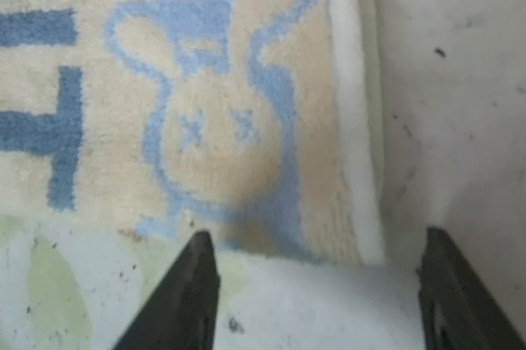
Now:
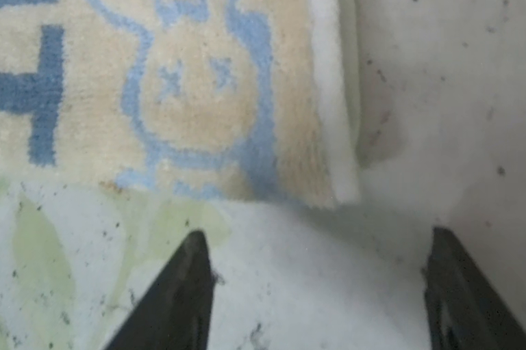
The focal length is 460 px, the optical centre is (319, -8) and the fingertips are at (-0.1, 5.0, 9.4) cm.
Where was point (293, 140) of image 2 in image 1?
[318, 199]
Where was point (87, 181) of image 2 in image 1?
[105, 228]
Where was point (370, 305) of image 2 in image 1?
out of view
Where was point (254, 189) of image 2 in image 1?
[277, 245]
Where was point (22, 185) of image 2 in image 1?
[38, 223]
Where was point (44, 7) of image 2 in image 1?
[62, 49]
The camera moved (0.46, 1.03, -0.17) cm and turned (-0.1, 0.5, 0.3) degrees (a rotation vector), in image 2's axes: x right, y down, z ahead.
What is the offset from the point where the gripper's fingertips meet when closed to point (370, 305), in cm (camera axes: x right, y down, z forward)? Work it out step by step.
Match in image 1: out of view, so can't triangulate
Depth ~ 10.3 cm
Right of the camera ~ 1.2 cm
Down from the camera ~ 6.5 cm
From the fingertips = (right, down, depth) - fingertips = (1.2, 6.5, 10.3) - (-0.1, 5.0, 9.4) = (1.3, 1.5, 0.9) cm
Would closing now pinch that exact spot? maybe
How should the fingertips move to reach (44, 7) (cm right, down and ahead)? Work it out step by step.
Match in image 1: (62, 49)
Lens distortion: small, but non-square pixels can throw off triangulation
Depth ~ 12.8 cm
Right of the camera = (x - centre x) * depth / focal length = (44 - 319) * 12.8 / 460 = -7.7 cm
Down from the camera = (y - centre y) * depth / focal length = (7 - (-8)) * 12.8 / 460 = 0.4 cm
From the fingertips = (right, down, depth) - fingertips = (-7.7, 0.4, 12.8) - (-0.1, 5.0, 9.4) = (-7.6, -4.6, 3.4) cm
Would closing now pinch that exact spot? no
